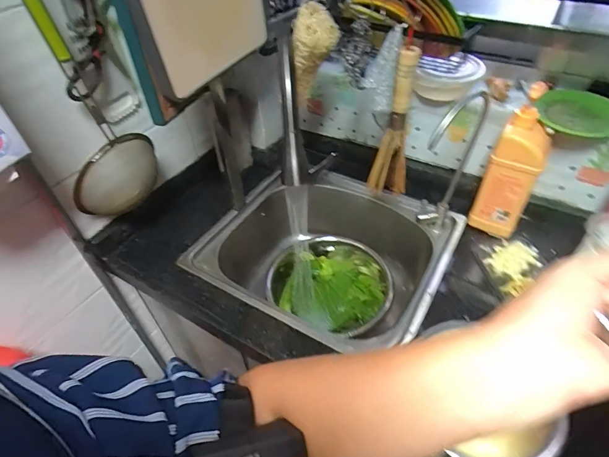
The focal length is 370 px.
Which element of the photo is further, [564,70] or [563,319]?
[564,70]

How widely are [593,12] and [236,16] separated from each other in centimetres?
55.4

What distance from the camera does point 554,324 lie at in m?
0.22

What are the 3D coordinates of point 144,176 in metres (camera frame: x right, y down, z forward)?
(-0.302, -0.097, 0.704)

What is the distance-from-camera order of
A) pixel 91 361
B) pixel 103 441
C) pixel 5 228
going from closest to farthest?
pixel 103 441
pixel 91 361
pixel 5 228

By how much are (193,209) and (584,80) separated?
2.776 feet

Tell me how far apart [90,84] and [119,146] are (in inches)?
4.64

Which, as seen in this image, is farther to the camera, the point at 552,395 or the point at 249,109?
the point at 249,109

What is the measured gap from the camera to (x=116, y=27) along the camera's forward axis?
0.62 meters

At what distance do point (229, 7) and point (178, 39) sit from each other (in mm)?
118

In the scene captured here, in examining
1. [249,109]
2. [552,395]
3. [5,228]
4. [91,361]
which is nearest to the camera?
[552,395]

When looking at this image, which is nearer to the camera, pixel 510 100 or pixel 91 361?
pixel 91 361

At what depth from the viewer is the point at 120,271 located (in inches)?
28.03

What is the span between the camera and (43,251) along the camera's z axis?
660mm

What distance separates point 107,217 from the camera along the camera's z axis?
0.72 m

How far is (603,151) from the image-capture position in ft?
2.14

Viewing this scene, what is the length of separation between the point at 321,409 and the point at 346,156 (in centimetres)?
76.7

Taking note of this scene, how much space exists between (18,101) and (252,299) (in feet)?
1.56

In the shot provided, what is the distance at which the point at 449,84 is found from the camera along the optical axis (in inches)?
27.05

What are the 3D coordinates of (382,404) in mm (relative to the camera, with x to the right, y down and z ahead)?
(50, 112, 238)

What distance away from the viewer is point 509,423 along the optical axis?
217 mm

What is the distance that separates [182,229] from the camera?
86.4 centimetres

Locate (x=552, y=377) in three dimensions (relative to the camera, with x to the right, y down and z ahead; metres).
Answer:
(0.138, 0.083, 0.207)
